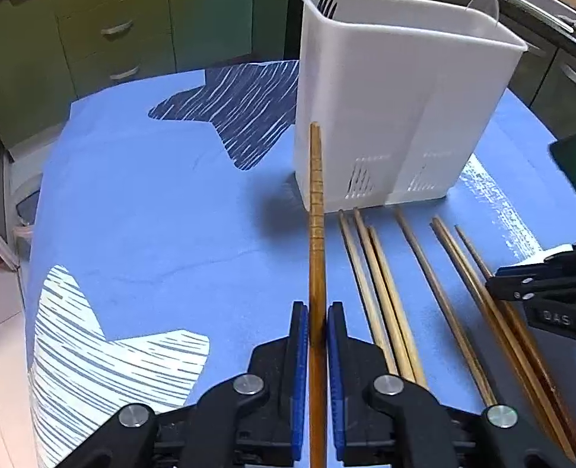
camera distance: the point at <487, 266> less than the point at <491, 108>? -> No.
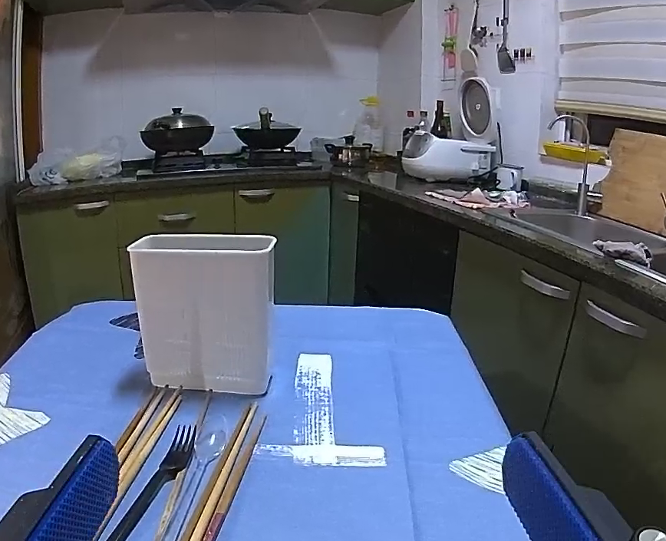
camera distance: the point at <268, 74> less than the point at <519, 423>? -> No.
